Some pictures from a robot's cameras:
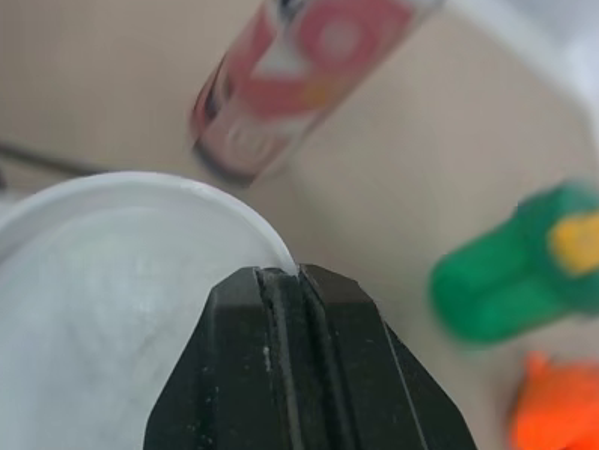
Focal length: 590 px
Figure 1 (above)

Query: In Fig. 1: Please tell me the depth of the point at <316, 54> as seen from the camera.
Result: Around 28.7 centimetres.
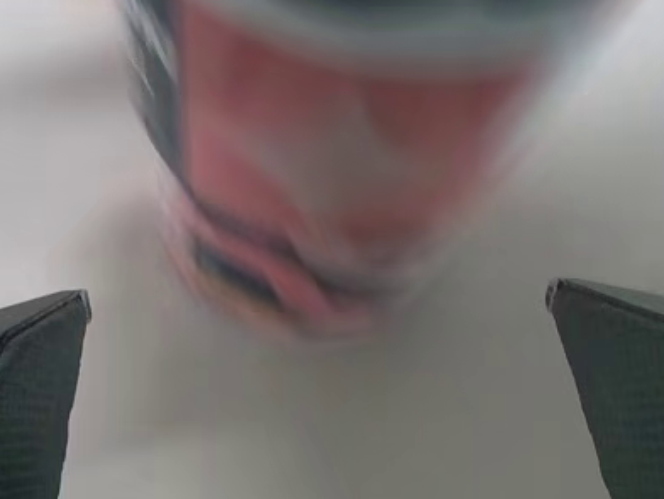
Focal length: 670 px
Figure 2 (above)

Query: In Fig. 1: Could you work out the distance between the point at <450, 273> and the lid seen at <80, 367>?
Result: Around 34.2 centimetres.
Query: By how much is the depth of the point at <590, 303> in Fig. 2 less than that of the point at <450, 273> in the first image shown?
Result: 31.3 centimetres.
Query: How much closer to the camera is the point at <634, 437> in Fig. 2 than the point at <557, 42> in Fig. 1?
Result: 76.9 centimetres.
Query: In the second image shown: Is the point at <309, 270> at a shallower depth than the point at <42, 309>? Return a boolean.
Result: False
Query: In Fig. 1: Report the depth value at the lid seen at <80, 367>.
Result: Around 10.0 centimetres.
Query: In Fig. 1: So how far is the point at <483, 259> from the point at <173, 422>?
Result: Around 35.5 centimetres.
